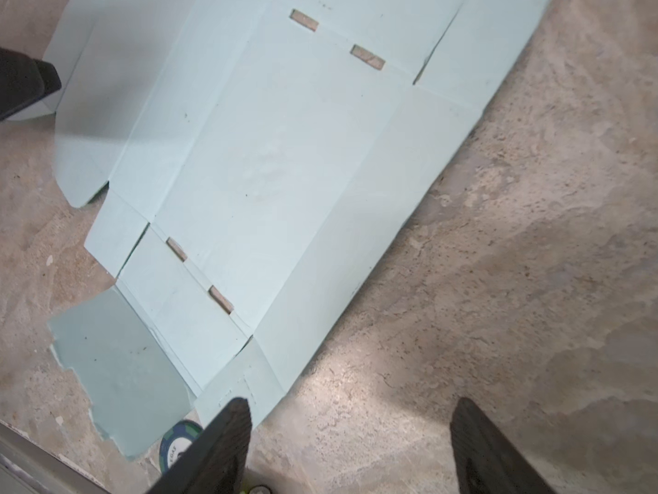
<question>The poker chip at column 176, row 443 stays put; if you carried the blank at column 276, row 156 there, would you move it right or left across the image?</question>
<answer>left</answer>
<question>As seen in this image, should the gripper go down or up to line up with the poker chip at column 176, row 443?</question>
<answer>down</answer>
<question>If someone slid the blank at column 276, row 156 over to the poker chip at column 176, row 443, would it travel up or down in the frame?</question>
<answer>down</answer>
